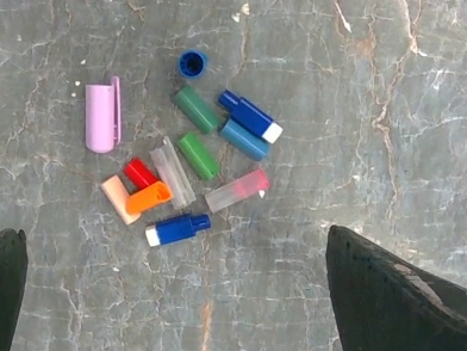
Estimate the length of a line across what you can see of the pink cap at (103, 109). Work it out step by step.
True size ≈ 3.9 cm
Edges: (103, 85), (103, 152)
Size in the image = 152 - 85 = 67 px
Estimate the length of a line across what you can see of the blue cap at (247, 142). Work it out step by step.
True size ≈ 2.9 cm
Edges: (224, 126), (264, 154)
Size in the image = √((264 - 224)² + (154 - 126)²) = 49 px
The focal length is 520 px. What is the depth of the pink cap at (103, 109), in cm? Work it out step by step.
Depth = focal length × true size / size in the image = 520 × 3.9 / 67 = 30.3 cm
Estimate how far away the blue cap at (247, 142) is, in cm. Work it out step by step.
Depth = focal length × true size / size in the image = 520 × 2.9 / 49 = 30.8 cm
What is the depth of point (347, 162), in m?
0.313
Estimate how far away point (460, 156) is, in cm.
30.7
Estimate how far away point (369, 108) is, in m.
0.306
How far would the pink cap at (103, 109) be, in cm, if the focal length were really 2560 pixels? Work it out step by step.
Depth = focal length × true size / size in the image = 2560 × 3.9 / 67 = 149.0 cm
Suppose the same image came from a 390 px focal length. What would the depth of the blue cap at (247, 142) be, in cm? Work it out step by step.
Depth = focal length × true size / size in the image = 390 × 2.9 / 49 = 23.1 cm
